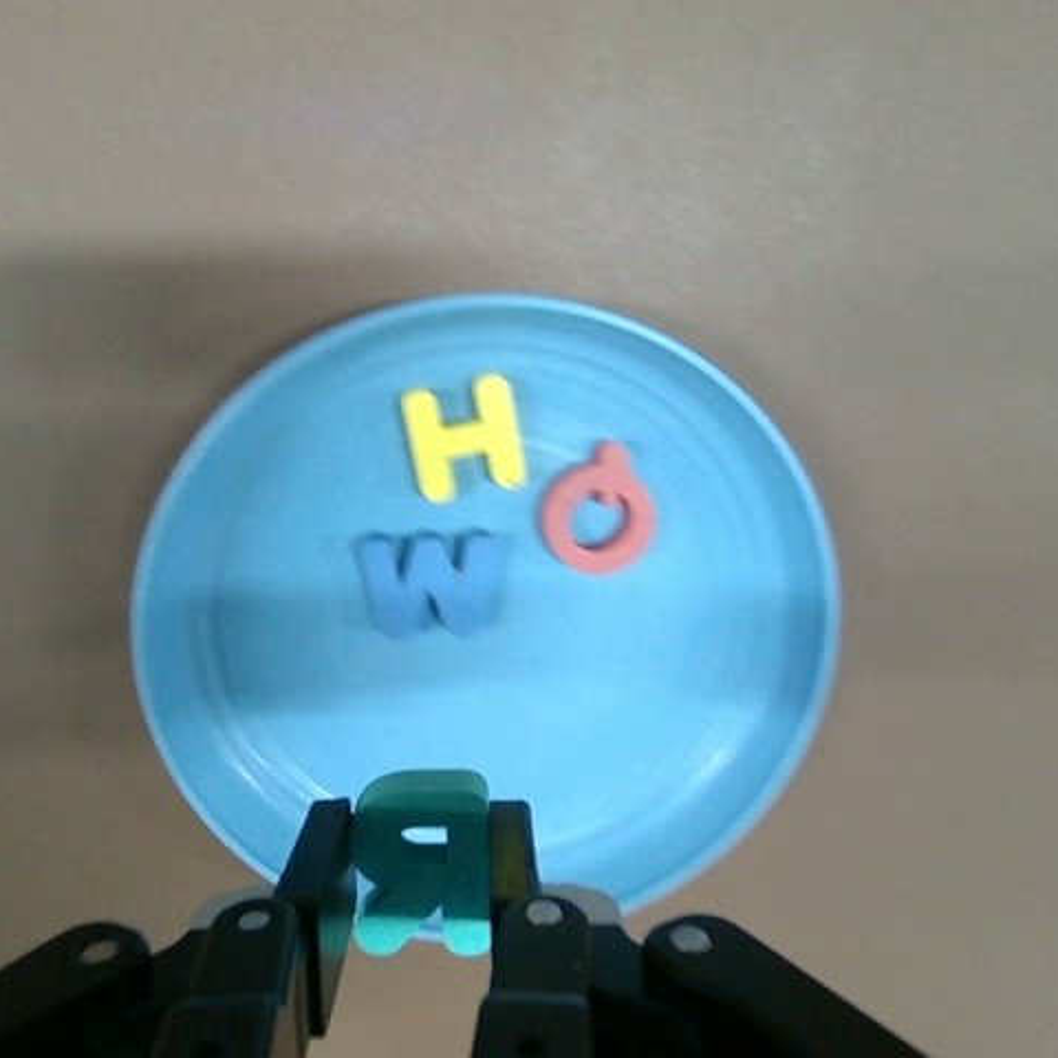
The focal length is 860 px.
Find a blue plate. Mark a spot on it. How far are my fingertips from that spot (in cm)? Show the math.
Where the fingertips would meet: pixel (420, 843), depth ≈ 16.4 cm
Blue plate: pixel (640, 699), depth ≈ 26.6 cm
Ahead = object depth - fingertip depth = 26.6 - 16.4 = 10.2 cm
Right of the fingertips ≈ 6.2 cm
Down from the fingertips ≈ -0.7 cm
Straight-line distance = sqrt(ahead^2 + right^2 + down^2) = sqrt(10.2^2 + 6.2^2 + (-0.7)^2) = 12.0 cm
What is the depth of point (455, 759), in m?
0.268
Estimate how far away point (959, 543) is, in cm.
26.4
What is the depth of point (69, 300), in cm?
22.8
